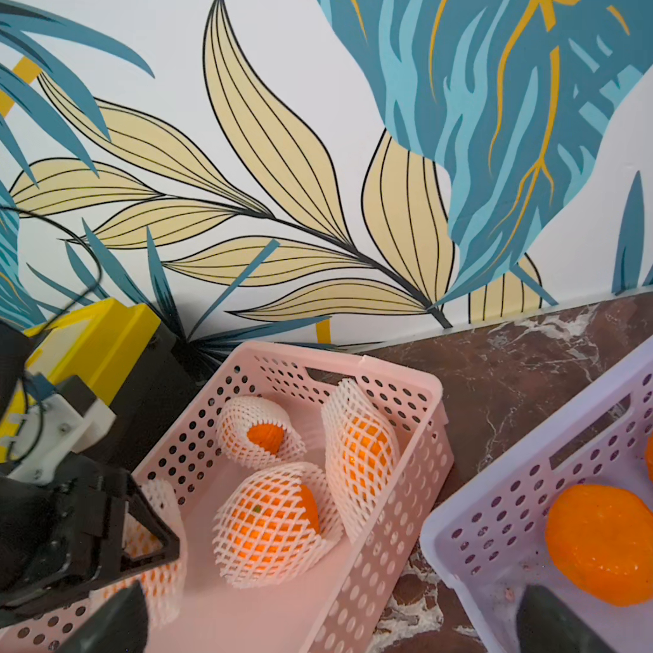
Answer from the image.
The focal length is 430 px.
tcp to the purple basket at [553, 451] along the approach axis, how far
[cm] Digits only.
14.7
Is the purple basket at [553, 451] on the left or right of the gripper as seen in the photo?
right
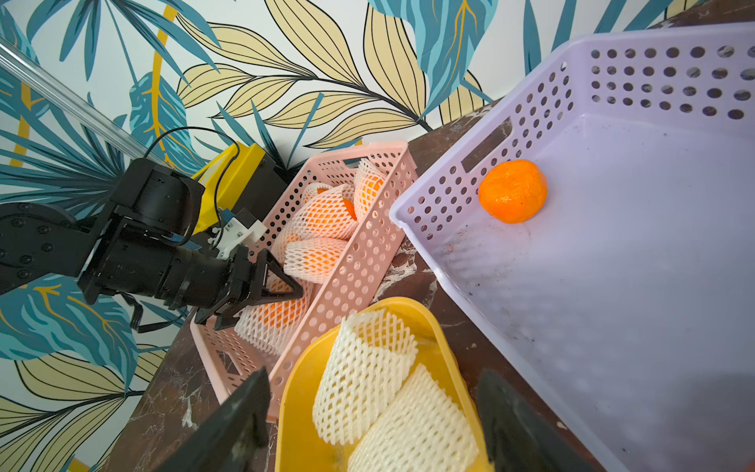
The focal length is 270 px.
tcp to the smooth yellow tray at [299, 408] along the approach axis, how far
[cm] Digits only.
9.4
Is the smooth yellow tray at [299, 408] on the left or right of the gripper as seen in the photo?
left
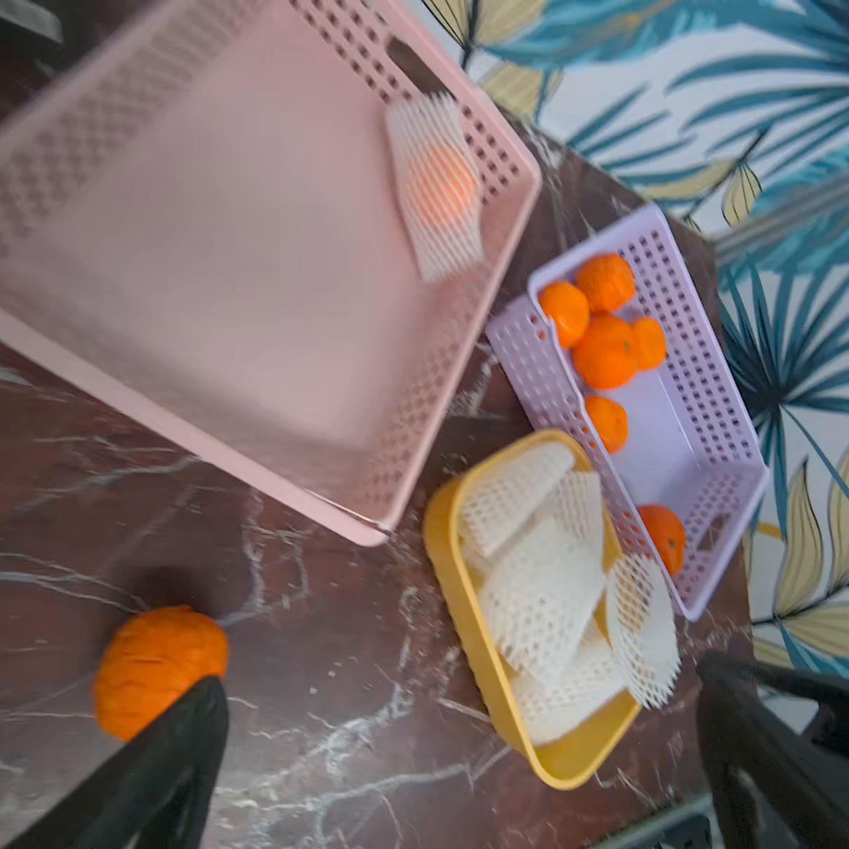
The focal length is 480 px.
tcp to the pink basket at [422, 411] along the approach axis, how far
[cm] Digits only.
24.3
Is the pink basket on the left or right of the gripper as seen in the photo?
left
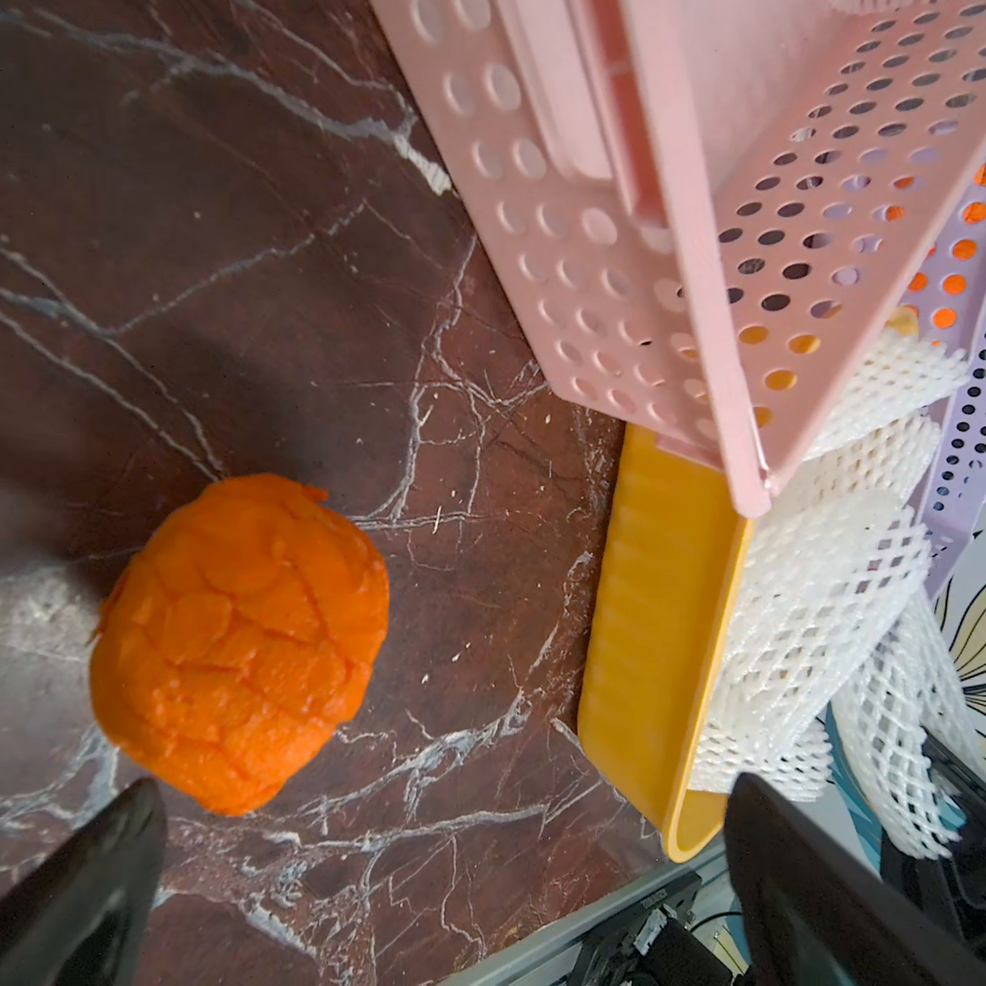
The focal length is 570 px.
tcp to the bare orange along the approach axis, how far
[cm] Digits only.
1.6
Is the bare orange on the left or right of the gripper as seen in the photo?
left
